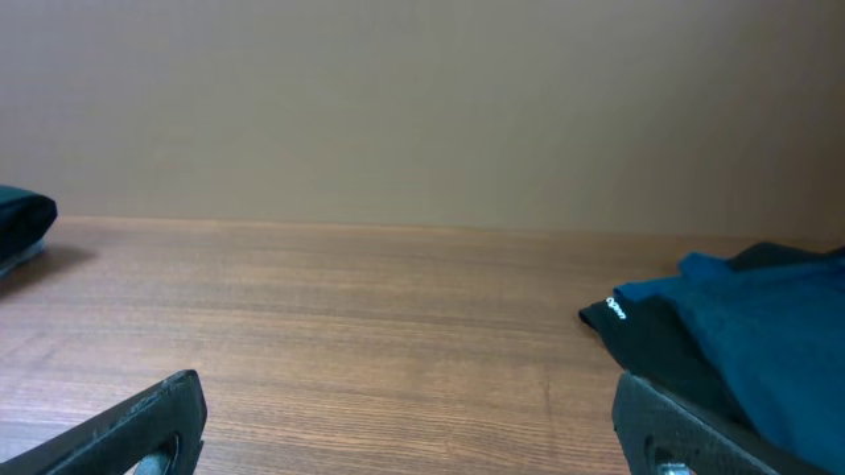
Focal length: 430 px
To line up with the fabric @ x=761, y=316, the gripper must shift right.
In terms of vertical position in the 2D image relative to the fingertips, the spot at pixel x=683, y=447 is further down.
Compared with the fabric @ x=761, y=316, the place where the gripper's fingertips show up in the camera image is lower.
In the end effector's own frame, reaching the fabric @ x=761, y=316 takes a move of 30.6 cm right, 15.3 cm down and 24.8 cm forward.
